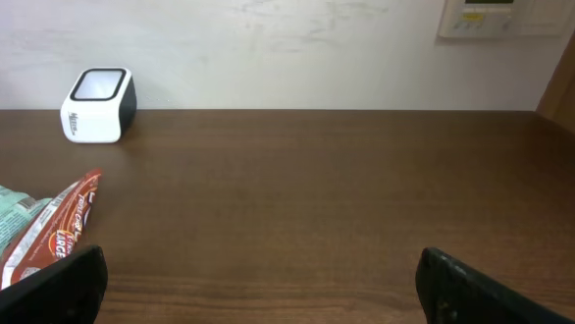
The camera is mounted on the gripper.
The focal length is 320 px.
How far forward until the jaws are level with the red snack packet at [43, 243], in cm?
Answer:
~15.9 cm.
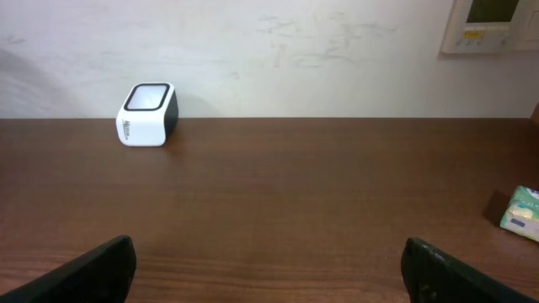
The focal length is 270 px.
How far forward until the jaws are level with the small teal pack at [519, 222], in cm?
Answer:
~17.9 cm.
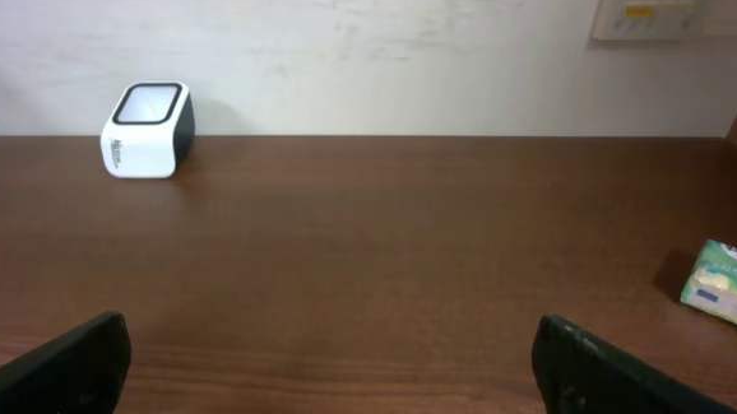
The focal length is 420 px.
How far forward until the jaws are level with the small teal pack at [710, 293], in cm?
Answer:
~17.9 cm.
